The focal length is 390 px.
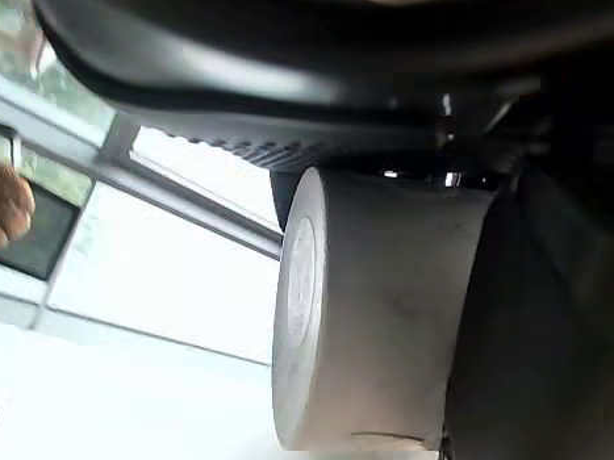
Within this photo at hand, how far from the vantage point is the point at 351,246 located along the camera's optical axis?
71 millimetres

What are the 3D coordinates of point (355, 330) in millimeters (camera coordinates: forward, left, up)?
(68, -9, -18)

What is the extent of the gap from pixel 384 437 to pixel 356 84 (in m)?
0.061

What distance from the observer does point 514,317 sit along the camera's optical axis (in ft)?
0.162

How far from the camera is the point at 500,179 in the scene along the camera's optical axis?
2.91 inches

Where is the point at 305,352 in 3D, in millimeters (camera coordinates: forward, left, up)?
(74, 0, -23)

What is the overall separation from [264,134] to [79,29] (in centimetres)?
2.4

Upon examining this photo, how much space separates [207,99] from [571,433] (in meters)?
0.064

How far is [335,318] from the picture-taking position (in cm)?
6.8

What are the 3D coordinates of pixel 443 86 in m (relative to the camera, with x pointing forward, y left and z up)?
(0.047, -0.016, 0.017)

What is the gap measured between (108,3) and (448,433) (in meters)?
0.078

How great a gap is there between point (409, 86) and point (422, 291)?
0.114 feet

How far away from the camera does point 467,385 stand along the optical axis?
0.195 feet

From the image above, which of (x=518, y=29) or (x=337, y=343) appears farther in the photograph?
(x=337, y=343)

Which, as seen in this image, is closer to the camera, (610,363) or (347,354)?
(610,363)

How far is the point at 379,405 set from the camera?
0.069 metres

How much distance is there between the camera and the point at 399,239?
70mm

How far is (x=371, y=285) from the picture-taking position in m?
0.068

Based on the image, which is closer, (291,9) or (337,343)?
(291,9)

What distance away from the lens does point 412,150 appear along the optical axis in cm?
6.5
